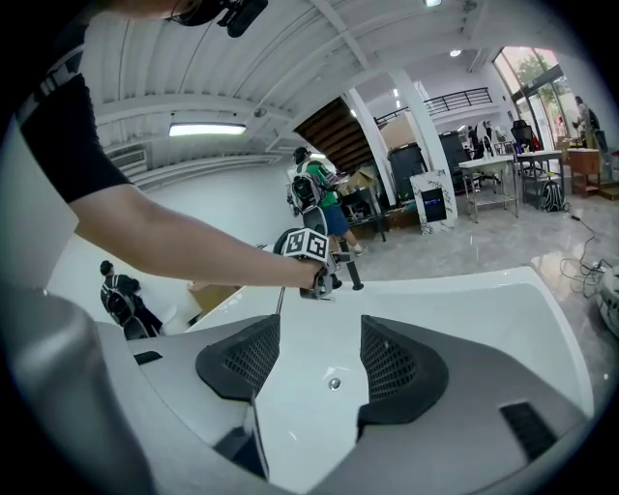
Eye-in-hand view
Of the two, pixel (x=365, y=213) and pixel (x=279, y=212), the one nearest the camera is pixel (x=365, y=213).
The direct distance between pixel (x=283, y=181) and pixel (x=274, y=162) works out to 2.1 feet.
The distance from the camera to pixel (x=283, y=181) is 14.0 feet.
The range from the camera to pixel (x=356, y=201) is 7.0 feet.
